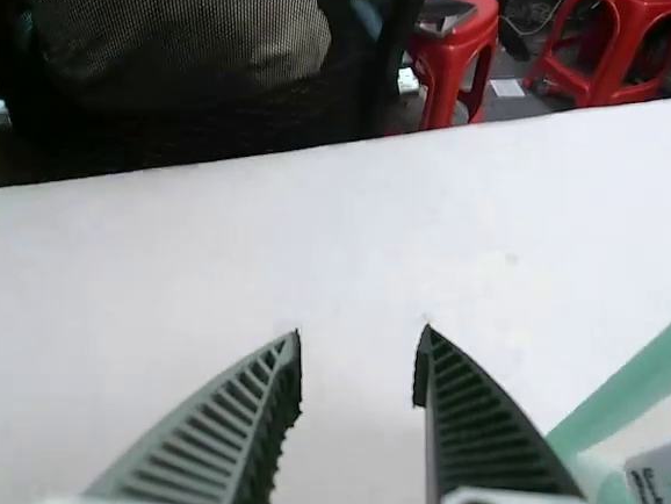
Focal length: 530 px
what depth is the spot at pixel (214,422) at
a: 9.3 centimeters
b: 17.5 centimeters
a
Now find how far the spot at pixel (252,344) is from the spot at pixel (561,476).
a: 17.9 centimeters
b: 38.1 centimeters
a
Quick one: how much further out is the spot at pixel (109,451) than the spot at pixel (561,476)?
a: 6.3 centimeters
b: 13.7 centimeters
c: 2.9 centimeters
d: 29.7 centimeters
b
